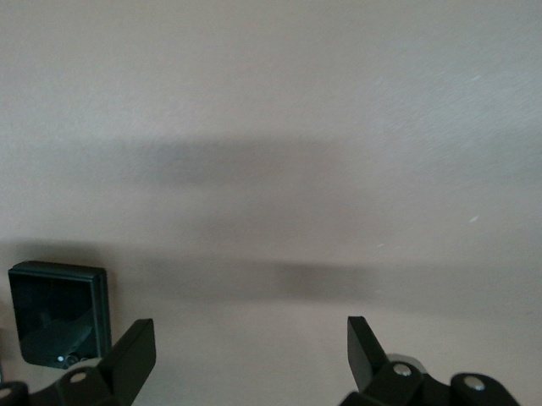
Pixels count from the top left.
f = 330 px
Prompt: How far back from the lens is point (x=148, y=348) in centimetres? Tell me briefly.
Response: 14.2 centimeters.

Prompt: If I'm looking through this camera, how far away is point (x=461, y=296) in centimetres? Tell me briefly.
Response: Close to 20.9 centimeters.

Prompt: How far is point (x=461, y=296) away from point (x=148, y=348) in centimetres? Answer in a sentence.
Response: The distance is about 18.8 centimeters.

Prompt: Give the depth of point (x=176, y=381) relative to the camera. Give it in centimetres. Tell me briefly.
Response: About 26.0 centimeters.

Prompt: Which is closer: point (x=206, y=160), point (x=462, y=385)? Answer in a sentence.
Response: Point (x=462, y=385) is closer.

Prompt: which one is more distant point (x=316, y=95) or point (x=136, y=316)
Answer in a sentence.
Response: Point (x=136, y=316) sits farther back.

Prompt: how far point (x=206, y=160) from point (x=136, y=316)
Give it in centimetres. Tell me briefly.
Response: Estimated: 13.7 centimeters.

